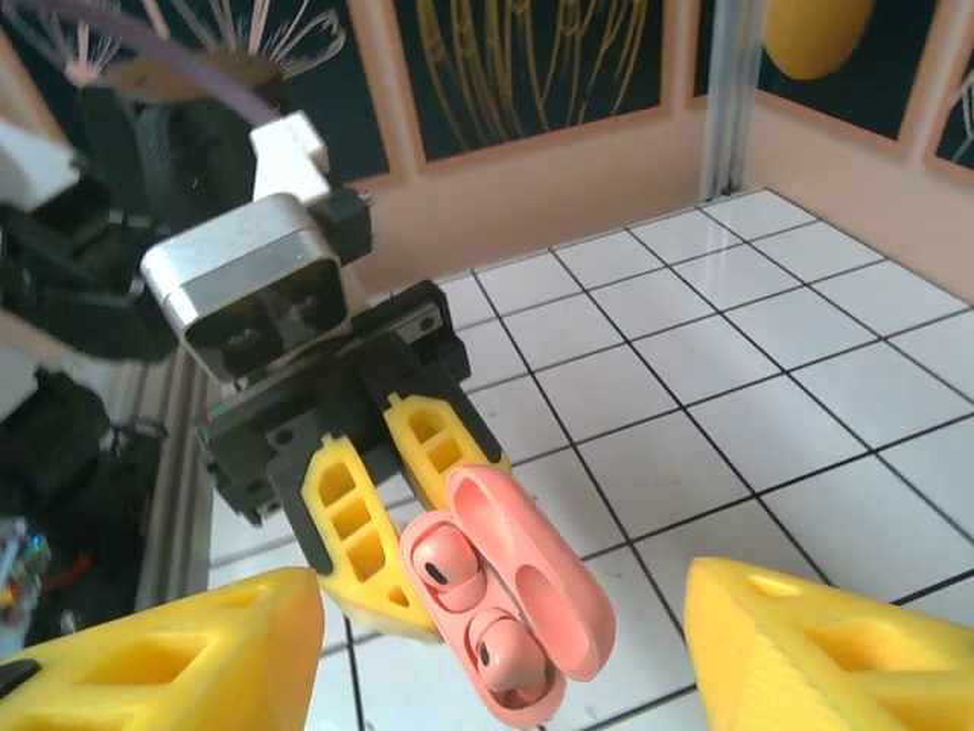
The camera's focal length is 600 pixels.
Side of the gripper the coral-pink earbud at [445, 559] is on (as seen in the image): left
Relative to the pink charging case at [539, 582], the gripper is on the left.
